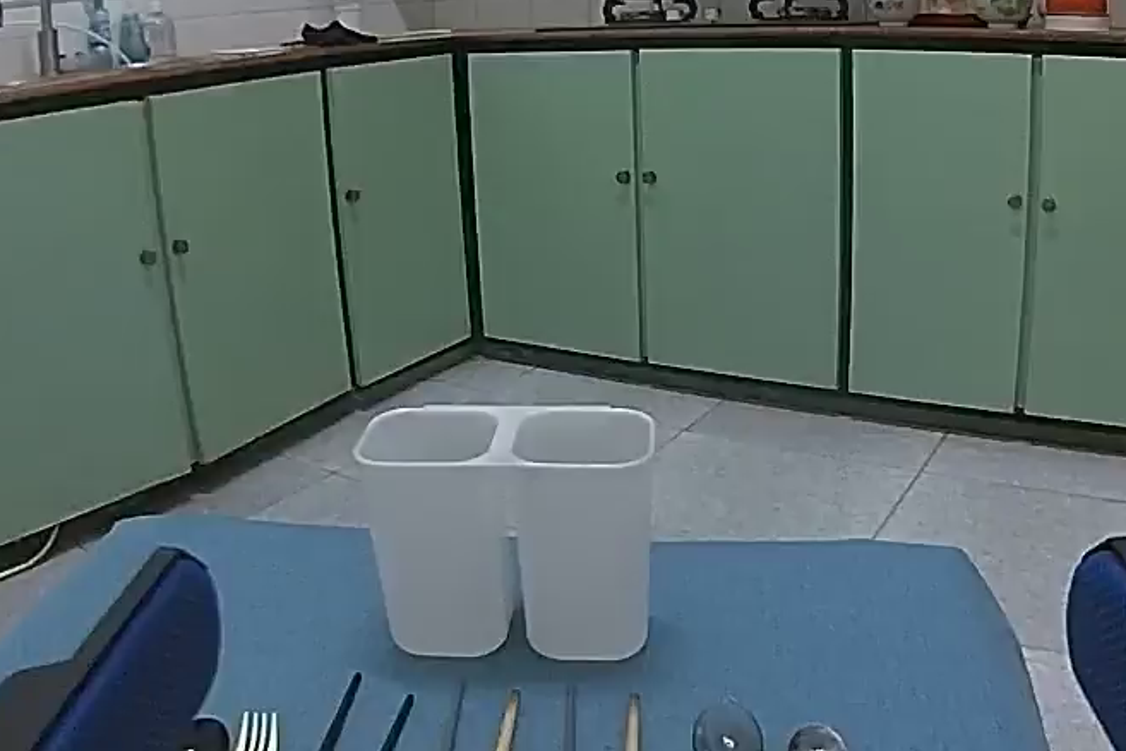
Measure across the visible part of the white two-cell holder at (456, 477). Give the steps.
Real size: about 14.3 cm
Edges: (371, 530), (649, 533)
Apparent size = sqrt((649 - 371)^2 + (533 - 530)^2) = 278 px
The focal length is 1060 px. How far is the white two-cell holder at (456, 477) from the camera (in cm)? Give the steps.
Distance = focal length * real size / apparent size = 1060 * 14.3 / 278 = 54.5 cm
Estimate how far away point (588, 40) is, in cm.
223.9
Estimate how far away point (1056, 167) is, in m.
1.795
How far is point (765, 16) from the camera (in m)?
2.306
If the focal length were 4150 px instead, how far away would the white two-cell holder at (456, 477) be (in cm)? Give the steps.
Distance = focal length * real size / apparent size = 4150 * 14.3 / 278 = 213.5 cm
